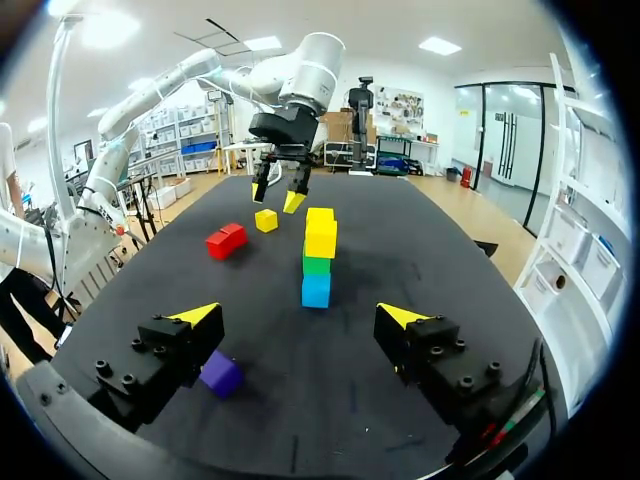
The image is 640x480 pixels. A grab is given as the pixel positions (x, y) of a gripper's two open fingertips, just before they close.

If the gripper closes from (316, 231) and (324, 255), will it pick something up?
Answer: No

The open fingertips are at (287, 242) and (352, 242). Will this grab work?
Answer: Yes

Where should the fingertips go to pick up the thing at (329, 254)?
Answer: [[297, 242], [342, 242]]

